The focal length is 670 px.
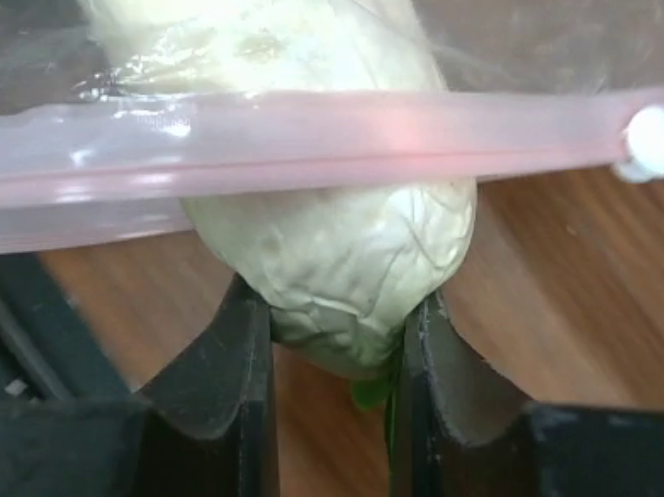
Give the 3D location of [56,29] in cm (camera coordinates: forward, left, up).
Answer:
(18.9, 7.9, 6.3)

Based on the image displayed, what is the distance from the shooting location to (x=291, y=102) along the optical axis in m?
0.105

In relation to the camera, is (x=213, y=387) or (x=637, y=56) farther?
(x=637, y=56)

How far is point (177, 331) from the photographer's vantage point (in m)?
0.194

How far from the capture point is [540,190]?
7.38 inches

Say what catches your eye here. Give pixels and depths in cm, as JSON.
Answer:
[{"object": "white slider", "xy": [654, 141], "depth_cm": 14.5}, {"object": "pink zip strip", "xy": [216, 138], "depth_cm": 10.4}]

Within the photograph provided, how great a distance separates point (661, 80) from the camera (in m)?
0.183

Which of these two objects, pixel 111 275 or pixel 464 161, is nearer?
pixel 464 161

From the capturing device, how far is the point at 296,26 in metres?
0.106

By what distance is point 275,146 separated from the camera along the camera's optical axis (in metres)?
0.105

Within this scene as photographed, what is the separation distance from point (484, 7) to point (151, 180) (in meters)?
0.123

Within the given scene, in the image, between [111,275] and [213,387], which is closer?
[213,387]

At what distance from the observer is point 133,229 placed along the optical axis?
0.625 feet

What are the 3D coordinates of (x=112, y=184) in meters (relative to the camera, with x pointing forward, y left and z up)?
(0.101, 0.033, 0.010)

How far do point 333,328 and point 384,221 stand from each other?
0.91 inches

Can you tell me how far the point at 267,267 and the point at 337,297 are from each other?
1.3 cm

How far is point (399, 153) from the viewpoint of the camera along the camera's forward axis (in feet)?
0.360

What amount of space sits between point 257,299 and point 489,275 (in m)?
0.087
